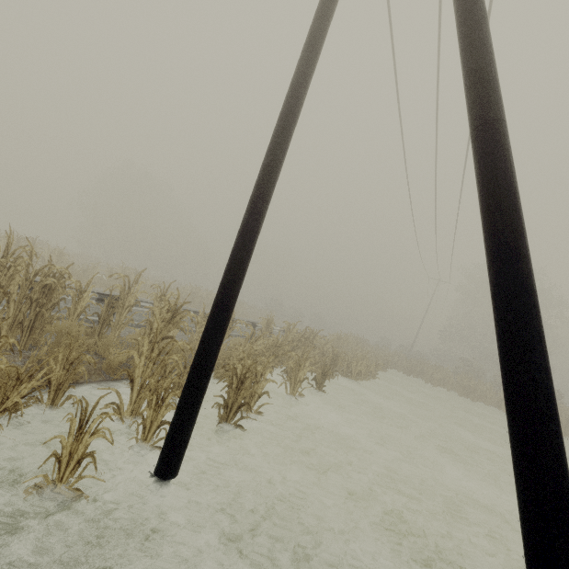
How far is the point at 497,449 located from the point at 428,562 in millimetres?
10961

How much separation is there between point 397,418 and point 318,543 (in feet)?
31.7

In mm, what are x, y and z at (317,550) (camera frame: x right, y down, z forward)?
(420, 3424, 3775)

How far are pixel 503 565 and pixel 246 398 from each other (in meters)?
5.07

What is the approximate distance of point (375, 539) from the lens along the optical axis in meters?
4.37

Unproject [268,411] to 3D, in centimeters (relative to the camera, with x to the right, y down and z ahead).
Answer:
(-46, 366, 845)

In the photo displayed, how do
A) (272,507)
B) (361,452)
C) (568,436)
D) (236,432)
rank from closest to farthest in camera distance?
(272,507) → (236,432) → (361,452) → (568,436)

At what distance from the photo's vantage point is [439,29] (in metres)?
8.97

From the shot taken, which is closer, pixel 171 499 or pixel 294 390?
pixel 171 499

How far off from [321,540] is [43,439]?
4.07 m

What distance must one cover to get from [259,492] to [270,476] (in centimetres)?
57

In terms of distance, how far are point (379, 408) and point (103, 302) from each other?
38.2 feet

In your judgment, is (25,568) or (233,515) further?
(233,515)

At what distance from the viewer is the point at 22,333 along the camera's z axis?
5.26 metres

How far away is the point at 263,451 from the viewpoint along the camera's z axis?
5893mm

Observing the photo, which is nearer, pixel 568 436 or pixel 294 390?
pixel 294 390

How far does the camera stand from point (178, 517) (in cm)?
354

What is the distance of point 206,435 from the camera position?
18.9ft

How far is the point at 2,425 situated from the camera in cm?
371

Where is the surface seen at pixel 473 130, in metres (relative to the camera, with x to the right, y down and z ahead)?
(1.58, -1.28, 2.48)

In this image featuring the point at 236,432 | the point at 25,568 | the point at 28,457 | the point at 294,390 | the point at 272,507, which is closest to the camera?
the point at 25,568
